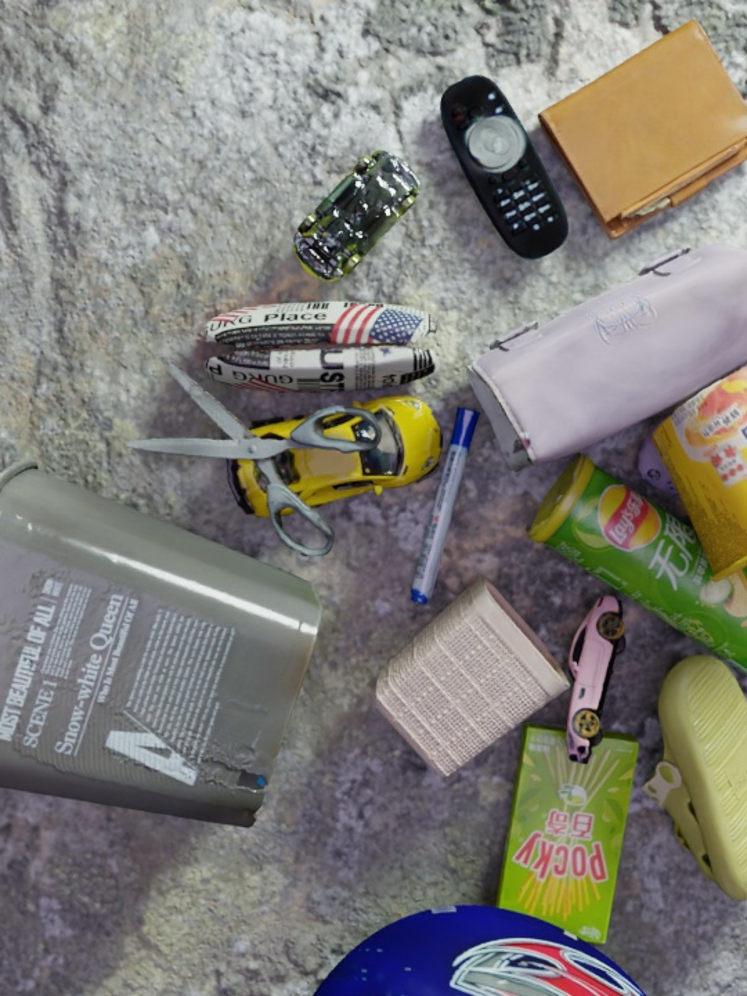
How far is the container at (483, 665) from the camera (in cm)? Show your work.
Edges: (402, 737), (530, 628)
Physical size across the view ≈ 11.9 cm
Apparent size = √((530 − 402)² + (737 − 628)²) = 168 px
Focal length ≈ 1270 px
Distance = focal length × physical size / apparent size = 1270 × 11.9 / 168 = 90.0 cm
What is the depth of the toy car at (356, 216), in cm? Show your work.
Edges: (405, 162), (305, 268)
Physical size across the view ≈ 10.3 cm
Apparent size = √((405 − 305)² + (268 − 162)²) = 146 px
Distance = focal length × physical size / apparent size = 1270 × 10.3 / 146 = 89.6 cm
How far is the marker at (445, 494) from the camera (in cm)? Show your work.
Edges: (468, 407), (417, 604)
Physical size across the view ≈ 14.8 cm
Apparent size = √((468 − 417)² + (604 − 407)²) = 203 px
Distance = focal length × physical size / apparent size = 1270 × 14.8 / 203 = 92.6 cm
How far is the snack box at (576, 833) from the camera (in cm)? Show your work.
Edges: (615, 733), (581, 940)
Physical size across the view ≈ 15.6 cm
Apparent size = √((615 − 581)² + (940 − 733)²) = 210 px
Distance = focal length × physical size / apparent size = 1270 × 15.6 / 210 = 94.3 cm
